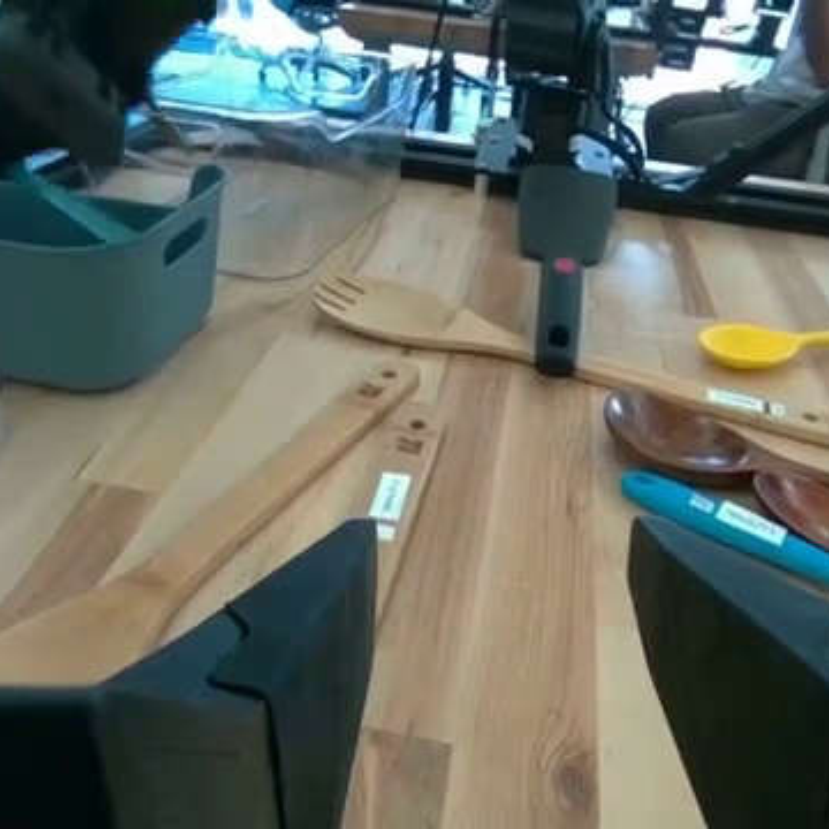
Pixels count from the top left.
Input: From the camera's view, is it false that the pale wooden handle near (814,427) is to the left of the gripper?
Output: yes
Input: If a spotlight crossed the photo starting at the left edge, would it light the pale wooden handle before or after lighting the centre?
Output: after
